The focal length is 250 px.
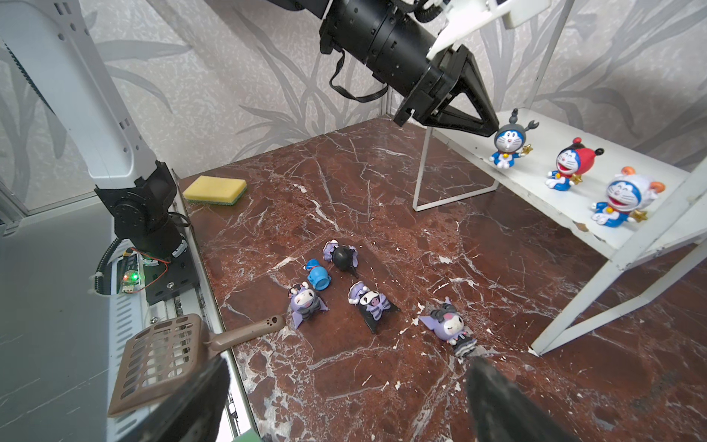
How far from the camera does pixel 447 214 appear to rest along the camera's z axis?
0.52 m

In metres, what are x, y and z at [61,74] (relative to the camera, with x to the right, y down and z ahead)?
(-0.292, -0.137, 0.243)

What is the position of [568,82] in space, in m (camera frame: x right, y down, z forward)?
(0.445, -0.270, 0.548)

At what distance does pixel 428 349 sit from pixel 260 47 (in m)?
0.74

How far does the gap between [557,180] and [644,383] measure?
0.24 metres

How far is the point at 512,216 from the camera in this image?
510mm

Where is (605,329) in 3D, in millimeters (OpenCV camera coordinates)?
(330, 133, 346)

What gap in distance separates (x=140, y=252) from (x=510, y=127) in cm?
53.5

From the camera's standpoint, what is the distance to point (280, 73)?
708mm

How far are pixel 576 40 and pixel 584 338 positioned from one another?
1.721 ft

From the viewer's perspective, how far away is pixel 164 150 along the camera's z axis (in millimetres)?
632

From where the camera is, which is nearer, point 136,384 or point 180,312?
point 136,384

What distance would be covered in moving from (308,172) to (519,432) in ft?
2.02

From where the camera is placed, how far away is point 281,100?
74.5cm

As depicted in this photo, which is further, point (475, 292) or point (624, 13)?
point (624, 13)

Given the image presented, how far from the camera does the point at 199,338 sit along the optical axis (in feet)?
1.01

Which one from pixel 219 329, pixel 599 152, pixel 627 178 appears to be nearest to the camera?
pixel 627 178

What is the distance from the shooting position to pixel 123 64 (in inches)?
20.41

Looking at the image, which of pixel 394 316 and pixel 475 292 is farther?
pixel 475 292

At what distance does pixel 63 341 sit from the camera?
1.057 ft

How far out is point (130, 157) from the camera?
1.018ft

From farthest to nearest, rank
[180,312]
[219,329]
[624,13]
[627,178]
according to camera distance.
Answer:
[624,13] > [180,312] > [219,329] > [627,178]

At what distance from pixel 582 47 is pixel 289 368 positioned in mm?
743
